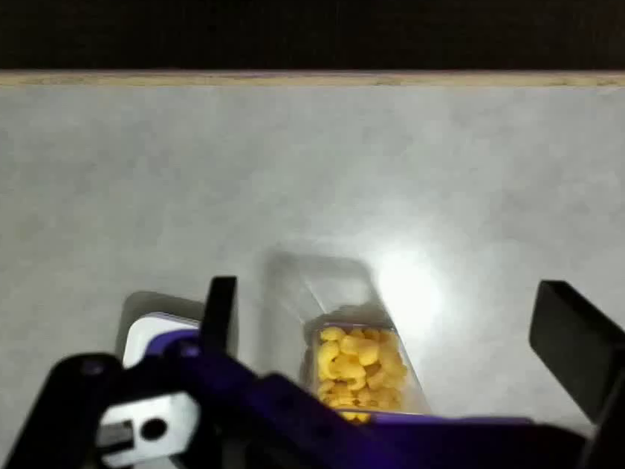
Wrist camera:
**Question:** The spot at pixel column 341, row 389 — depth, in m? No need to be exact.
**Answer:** 0.54 m

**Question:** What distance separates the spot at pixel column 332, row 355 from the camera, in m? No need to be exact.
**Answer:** 0.54 m

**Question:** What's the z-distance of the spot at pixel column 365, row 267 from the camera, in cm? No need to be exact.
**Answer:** 55 cm

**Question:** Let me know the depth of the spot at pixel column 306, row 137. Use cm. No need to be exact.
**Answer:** 50 cm

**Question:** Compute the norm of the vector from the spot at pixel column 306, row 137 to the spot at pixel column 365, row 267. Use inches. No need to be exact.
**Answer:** 6 in

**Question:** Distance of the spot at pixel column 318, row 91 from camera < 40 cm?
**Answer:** No

